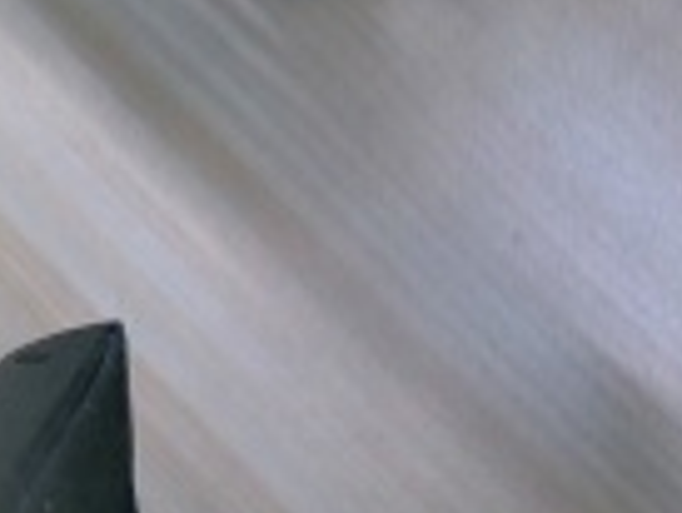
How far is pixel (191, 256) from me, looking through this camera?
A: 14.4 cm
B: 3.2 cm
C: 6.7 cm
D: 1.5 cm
A
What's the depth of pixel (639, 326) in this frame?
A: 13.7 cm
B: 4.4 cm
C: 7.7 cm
A
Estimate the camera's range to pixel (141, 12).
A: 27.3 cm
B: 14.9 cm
B
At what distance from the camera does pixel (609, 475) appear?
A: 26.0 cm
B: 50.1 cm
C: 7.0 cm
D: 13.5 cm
D
